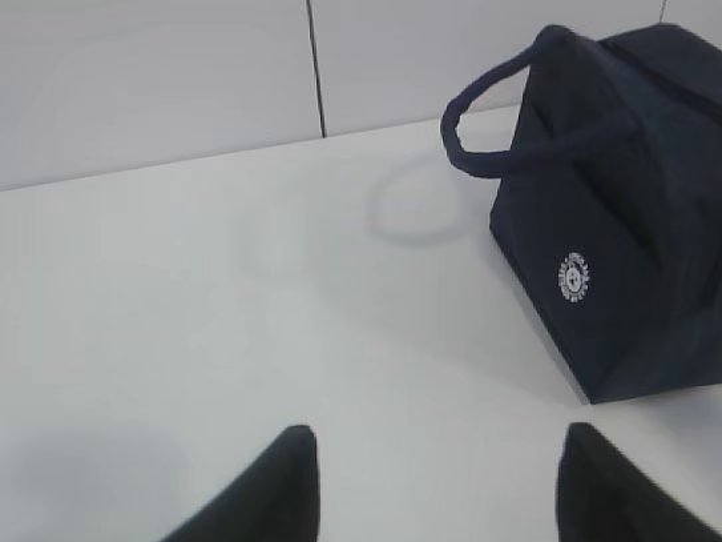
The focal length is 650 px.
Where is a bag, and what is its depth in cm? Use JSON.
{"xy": [660, 173], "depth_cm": 37.4}
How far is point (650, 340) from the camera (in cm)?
42.8
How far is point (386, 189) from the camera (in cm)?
66.9
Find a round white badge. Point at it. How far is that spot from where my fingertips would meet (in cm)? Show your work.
Where the fingertips would meet: at (437, 470), depth: about 12.0 cm
Round white badge: at (575, 276), depth: about 47.6 cm
Ahead = object depth - fingertip depth = 47.6 - 12.0 = 35.6 cm
Right of the fingertips: about 10.7 cm
Down from the fingertips: about -4.7 cm
Total distance = sqrt(ahead^2 + right^2 + down^2) = sqrt(35.6^2 + 10.7^2 + (-4.7)^2) = 37.5 cm
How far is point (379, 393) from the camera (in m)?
0.484
